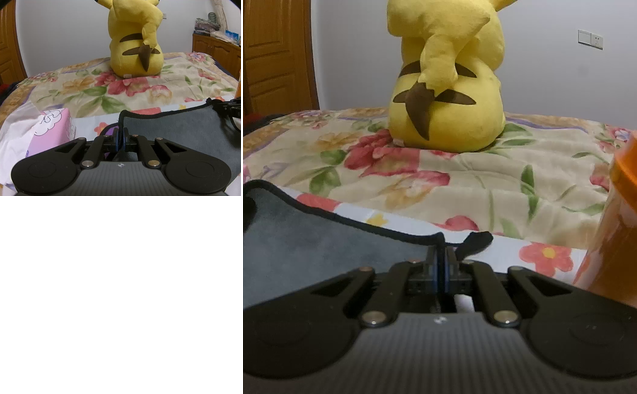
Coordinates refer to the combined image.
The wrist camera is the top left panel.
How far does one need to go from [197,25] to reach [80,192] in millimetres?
2028

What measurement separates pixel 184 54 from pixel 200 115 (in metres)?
0.701

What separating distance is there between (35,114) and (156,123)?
217 mm

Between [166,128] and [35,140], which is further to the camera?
[166,128]

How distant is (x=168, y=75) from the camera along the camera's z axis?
0.441 meters

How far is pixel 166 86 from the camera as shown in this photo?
0.375m

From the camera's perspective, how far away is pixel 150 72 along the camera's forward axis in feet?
1.368

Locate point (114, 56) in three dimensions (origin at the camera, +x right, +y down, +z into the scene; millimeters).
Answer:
(-31, -194, 425)

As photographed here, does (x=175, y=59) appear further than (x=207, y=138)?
Yes

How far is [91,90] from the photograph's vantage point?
1.245 feet

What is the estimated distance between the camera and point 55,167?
4.9 centimetres

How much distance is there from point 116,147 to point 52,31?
155.1 cm

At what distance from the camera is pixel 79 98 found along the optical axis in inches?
13.80

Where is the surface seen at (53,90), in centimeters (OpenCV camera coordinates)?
(-29.1, -6.1, 41.1)

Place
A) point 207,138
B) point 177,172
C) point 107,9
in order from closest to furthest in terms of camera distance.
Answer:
point 177,172 → point 207,138 → point 107,9

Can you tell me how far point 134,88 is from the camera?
37.1cm

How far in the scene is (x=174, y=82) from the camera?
39.7 centimetres
